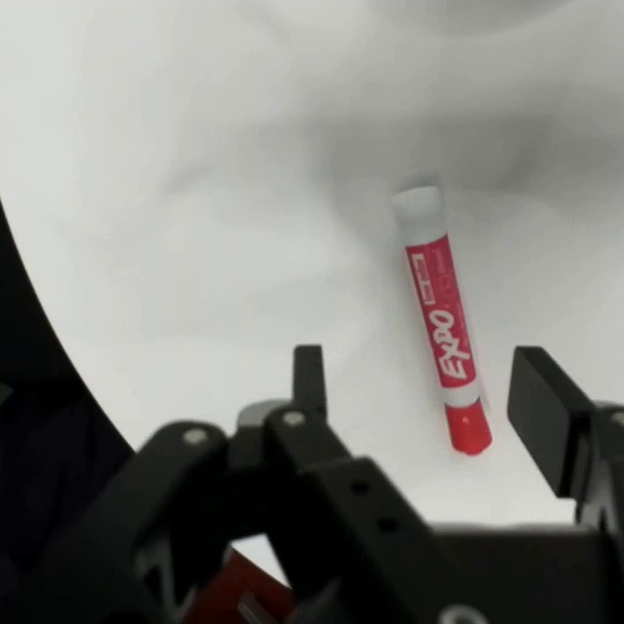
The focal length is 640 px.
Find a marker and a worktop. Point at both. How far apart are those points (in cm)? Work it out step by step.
Marker: pixel (441, 321), depth: about 28.9 cm
Worktop: pixel (156, 261), depth: about 34.2 cm
Difference in the image plane: about 14.5 cm
Depth difference = 34.2 - 28.9 = 5.3 cm
Distance = sqrt(difference in the image plane^2 + depth difference^2) = sqrt(14.5^2 + 5.3^2) = 15.4 cm
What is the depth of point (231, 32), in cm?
28.2
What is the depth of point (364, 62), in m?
0.269
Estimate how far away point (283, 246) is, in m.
0.313
